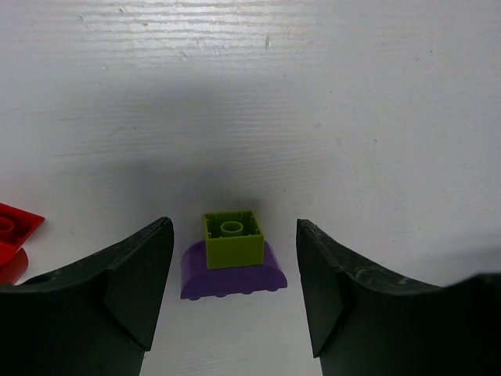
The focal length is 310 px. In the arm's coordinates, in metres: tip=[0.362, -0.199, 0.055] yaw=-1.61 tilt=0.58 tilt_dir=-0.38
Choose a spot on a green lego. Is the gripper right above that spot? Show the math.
Green lego: at (233, 234)
Spot straight below the gripper: (221, 195)
Gap right in the picture ≈ 0.003 m
Gap up in the picture ≈ -0.014 m
Picture right, in the arm's axes = (cos(yaw), sin(yaw)) = (cos(-1.61), sin(-1.61)) = (-0.039, -0.999)
Picture up, in the arm's axes = (-sin(yaw), cos(yaw)) = (0.999, -0.039)
Move = gap right * picture right + gap up * picture up = 0.003 * (-0.039, -0.999) + (-0.014) * (0.999, -0.039) = (-0.014, -0.002) m
New position = tip + move = (0.362, -0.199) + (-0.014, -0.002) = (0.348, -0.201) m
Length of the move = sqrt((-0.014)^2 + (-0.002)^2) = 0.014 m
Lined up (within 0.02 m)? 0.014 < 0.02, so yes
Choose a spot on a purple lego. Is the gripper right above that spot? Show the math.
Purple lego: at (246, 280)
Spot straight below the gripper: (221, 195)
Gap right in the picture ≈ 0.009 m
Gap up in the picture ≈ -0.042 m
Picture right, in the arm's axes = (cos(yaw), sin(yaw)) = (cos(-1.61), sin(-1.61)) = (-0.039, -0.999)
Picture up, in the arm's axes = (-sin(yaw), cos(yaw)) = (0.999, -0.039)
Move = gap right * picture right + gap up * picture up = 0.009 * (-0.039, -0.999) + (-0.042) * (0.999, -0.039) = (-0.042, -0.007) m
New position = tip + move = (0.362, -0.199) + (-0.042, -0.007) = (0.320, -0.206) m
Length of the move = sqrt((-0.042)^2 + (-0.007)^2) = 0.043 m
Lined up (within 0.02 m)? 0.043 >= 0.02, so no
